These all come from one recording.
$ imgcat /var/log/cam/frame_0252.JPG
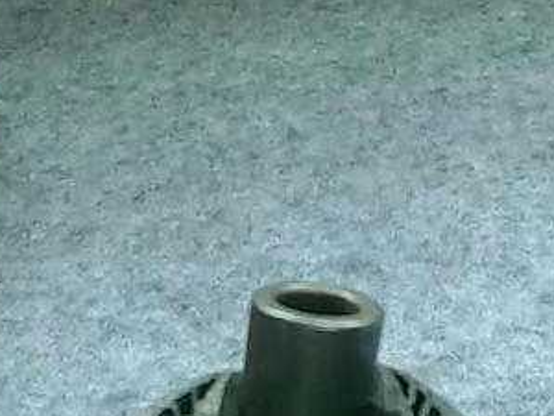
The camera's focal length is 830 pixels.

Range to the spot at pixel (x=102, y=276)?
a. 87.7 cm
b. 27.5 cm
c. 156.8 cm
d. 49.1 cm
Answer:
b
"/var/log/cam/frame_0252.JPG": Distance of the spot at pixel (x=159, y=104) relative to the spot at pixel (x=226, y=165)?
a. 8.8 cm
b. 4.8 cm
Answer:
b
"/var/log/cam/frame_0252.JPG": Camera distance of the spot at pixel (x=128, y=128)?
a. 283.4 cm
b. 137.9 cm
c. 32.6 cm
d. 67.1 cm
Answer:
c
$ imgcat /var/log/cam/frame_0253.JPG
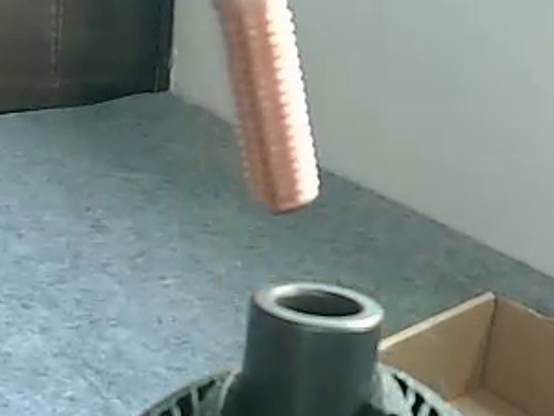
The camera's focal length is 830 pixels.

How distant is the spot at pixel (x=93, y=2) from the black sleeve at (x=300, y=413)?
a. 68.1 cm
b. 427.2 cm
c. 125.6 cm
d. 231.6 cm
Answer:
a
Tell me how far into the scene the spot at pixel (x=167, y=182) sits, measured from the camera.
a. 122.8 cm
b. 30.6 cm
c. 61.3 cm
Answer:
c
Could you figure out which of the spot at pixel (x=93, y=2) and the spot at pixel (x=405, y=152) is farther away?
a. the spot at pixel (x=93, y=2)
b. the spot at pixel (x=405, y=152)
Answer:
a
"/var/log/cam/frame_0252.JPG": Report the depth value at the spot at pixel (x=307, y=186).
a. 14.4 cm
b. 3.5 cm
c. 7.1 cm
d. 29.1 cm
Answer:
d
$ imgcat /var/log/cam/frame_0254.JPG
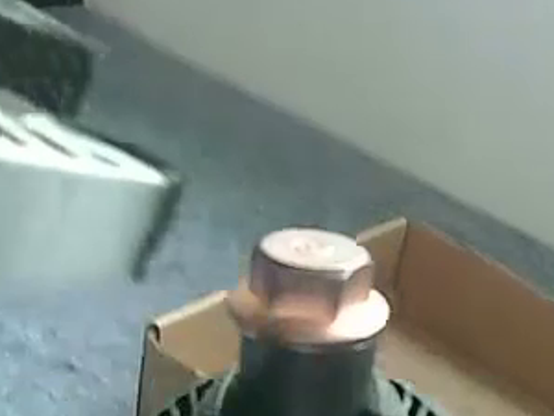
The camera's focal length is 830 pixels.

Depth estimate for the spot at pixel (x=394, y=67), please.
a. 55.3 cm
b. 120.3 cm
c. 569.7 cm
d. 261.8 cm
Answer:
a
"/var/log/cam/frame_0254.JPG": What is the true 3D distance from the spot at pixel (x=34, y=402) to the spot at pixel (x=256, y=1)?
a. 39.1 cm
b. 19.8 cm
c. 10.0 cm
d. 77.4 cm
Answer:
a
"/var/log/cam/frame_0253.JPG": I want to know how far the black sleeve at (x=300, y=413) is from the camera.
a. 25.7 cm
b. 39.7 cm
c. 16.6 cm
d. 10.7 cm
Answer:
d
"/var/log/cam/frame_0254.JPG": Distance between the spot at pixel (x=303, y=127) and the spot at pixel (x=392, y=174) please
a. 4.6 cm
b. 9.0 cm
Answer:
b
